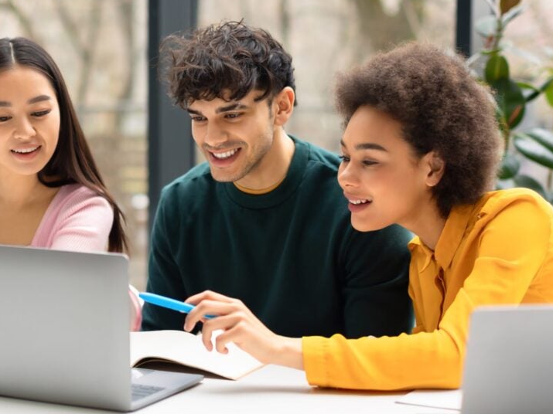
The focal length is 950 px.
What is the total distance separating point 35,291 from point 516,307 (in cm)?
65

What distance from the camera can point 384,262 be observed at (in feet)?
6.30

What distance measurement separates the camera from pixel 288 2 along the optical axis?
3.31 metres

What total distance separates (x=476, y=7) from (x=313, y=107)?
804mm

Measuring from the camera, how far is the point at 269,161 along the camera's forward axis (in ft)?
6.58

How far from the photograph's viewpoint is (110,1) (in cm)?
350

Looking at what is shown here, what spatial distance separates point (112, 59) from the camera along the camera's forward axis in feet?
11.6

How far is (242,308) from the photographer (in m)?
1.44

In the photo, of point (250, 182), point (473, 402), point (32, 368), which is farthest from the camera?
point (250, 182)

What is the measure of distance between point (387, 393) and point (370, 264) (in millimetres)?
526

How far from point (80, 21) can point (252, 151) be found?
6.02 feet

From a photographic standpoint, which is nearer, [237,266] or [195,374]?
[195,374]

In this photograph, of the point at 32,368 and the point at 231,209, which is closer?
the point at 32,368

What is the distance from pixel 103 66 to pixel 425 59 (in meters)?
2.12

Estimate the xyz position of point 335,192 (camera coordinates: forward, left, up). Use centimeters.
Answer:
(200, -12, 3)

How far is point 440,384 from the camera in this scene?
1.44 meters

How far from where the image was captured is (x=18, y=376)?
4.49 ft

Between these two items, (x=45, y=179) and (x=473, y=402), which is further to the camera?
(x=45, y=179)

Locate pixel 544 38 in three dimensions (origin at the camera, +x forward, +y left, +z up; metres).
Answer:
(2.90, -0.80, 0.50)

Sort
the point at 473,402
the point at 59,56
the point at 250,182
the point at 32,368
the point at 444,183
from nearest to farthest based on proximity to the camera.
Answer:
the point at 473,402
the point at 32,368
the point at 444,183
the point at 250,182
the point at 59,56

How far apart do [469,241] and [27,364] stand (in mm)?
746

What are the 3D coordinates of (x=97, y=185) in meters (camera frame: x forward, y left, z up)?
(2.10, 0.40, 0.05)

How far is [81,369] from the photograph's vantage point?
4.32 feet
